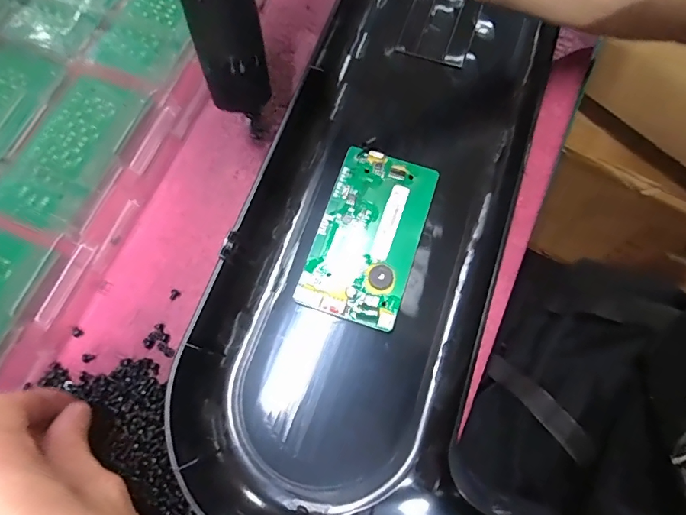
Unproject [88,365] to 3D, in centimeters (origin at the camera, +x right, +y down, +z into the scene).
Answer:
(-14.3, 6.1, 25.8)

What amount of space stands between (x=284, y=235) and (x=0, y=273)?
164mm

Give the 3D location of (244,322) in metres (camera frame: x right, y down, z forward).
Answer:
(-0.057, 0.038, 0.260)

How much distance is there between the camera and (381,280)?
253 millimetres

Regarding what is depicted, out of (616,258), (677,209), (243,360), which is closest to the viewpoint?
(243,360)

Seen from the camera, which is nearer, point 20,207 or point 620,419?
point 20,207

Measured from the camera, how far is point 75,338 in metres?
0.264

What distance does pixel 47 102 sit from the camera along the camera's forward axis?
0.305 meters

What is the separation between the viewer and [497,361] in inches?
17.18

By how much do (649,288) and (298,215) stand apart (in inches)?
14.76

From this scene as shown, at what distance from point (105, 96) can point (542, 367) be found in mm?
420

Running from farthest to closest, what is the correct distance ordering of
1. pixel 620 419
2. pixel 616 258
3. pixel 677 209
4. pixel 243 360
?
1. pixel 616 258
2. pixel 677 209
3. pixel 620 419
4. pixel 243 360

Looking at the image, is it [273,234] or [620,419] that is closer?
[273,234]

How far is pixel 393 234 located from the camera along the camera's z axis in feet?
0.880

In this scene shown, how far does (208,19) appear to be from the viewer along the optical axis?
20.8cm

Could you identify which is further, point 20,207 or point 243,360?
point 20,207

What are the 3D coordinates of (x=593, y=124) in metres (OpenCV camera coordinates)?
(0.330, -0.175, 0.565)

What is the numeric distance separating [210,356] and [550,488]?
0.301 meters

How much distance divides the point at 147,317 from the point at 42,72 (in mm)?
190

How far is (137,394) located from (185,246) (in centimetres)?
8.8

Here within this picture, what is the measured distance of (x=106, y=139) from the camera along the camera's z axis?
0.290 m

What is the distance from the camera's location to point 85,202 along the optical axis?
0.277m

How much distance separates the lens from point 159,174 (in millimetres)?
288
